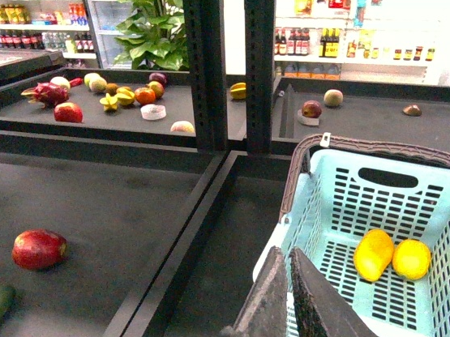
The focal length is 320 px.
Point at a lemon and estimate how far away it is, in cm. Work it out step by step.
Position in the image: (411, 258)
Edge pixels: (406, 277), (418, 241)
Size in the image = √((418 − 406)² + (277 − 241)²) = 38 px
Real size ≈ 7.1 cm
Depth = focal length × real size ÷ size in the image = 320 × 7.1 ÷ 38 = 59.8 cm
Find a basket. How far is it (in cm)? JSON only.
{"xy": [352, 194], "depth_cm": 64.1}
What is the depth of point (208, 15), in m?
0.750
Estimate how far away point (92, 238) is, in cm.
69.9
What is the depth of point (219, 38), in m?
0.777
